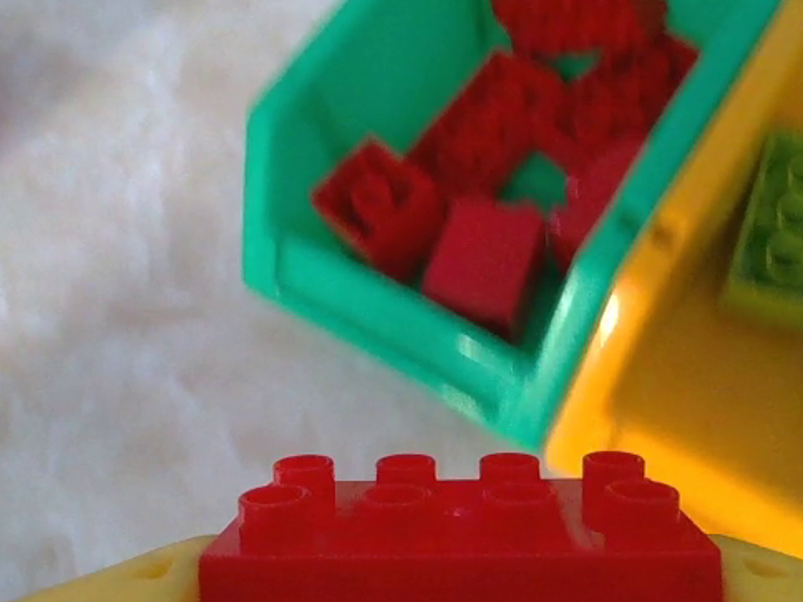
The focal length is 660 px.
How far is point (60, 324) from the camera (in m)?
0.275
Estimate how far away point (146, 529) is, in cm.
23.8
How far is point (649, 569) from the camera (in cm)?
7.6
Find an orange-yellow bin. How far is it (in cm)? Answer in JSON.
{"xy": [778, 463], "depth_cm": 20.8}
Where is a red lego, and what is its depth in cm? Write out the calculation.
Location: (505, 586)
Edges: (199, 579), (720, 577)
Span in pixels = √((720 - 199)² + (579 - 577)²) = 521 px
Actual span ≈ 6.1 cm
Distance = focal length × actual span / span in pixels = 660 × 6.1 / 521 = 7.7 cm
